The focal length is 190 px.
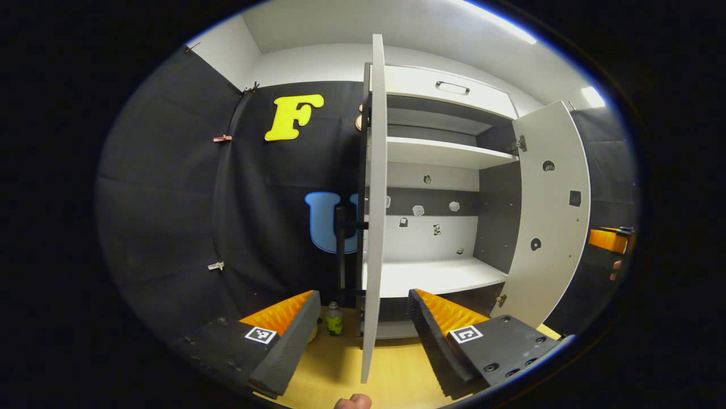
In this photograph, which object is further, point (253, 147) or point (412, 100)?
point (253, 147)

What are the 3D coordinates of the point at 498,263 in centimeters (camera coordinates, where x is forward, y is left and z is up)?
(49.9, -50.0, -23.6)

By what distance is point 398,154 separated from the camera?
52.8 centimetres

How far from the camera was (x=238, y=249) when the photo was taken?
2.208 feet

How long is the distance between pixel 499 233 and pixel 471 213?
7.47 inches

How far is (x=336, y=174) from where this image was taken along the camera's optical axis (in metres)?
0.736

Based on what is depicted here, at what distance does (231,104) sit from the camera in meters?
0.593

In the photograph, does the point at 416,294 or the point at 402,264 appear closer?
the point at 416,294

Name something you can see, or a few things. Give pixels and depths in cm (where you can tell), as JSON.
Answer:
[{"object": "wooden floor", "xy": [391, 370]}, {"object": "white shoe cabinet", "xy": [437, 275], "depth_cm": 54.2}, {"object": "small bottle", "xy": [334, 319], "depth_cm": 56.4}]

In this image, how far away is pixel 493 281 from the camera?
1.391 ft

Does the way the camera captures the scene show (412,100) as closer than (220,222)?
Yes

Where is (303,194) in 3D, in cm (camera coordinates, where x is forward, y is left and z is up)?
(73.0, 24.7, 6.0)

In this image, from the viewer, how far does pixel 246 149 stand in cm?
67.3

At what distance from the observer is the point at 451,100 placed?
38.6 cm

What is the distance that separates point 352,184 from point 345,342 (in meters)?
0.743

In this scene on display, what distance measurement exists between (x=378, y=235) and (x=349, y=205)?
1.903 ft

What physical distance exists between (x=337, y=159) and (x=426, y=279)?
0.624 m

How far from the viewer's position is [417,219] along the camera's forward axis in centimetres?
69.1
